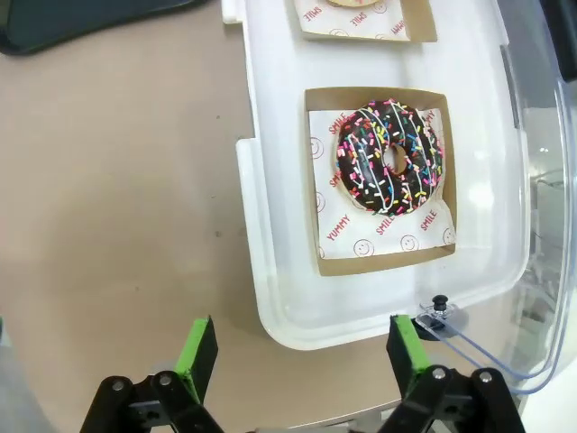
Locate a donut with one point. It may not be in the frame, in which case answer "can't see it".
column 389, row 156
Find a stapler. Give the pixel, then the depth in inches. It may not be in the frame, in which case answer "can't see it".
can't see it
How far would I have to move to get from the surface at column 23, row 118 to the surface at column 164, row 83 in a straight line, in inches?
5.8 in
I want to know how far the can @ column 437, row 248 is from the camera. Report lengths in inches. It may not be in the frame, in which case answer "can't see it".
can't see it
